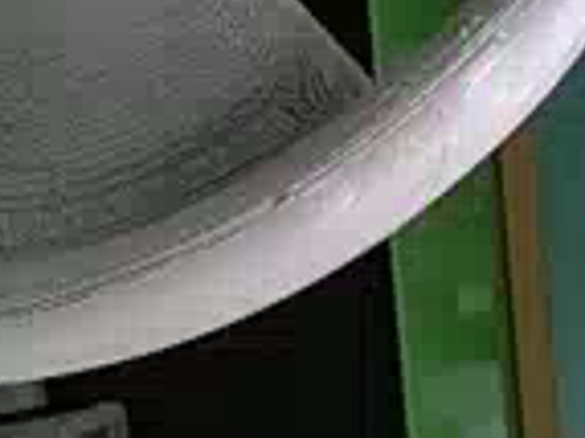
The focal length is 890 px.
- How far are the spot at (259, 386) and the spot at (345, 378) from each other? Answer in feet. Return JSON.
- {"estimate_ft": 0.4}
- If I'm looking through this camera, how far away is the spot at (537, 141)? Answer in feet. Return JSON.
- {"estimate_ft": 1.1}
- Is it more than 8 ft from the camera to the spot at (231, 329)? Return JSON.
- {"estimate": false}
- Estimate depth: the spot at (259, 386). Answer in feet. Return JSON.
- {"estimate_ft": 4.1}
- At what distance from the camera does the spot at (157, 390) appear? Answer in feet. Return JSON.
- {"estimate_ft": 4.2}
- If I'm looking through this camera, how far away is the spot at (345, 378)? Answer in feet. Return JSON.
- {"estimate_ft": 4.1}
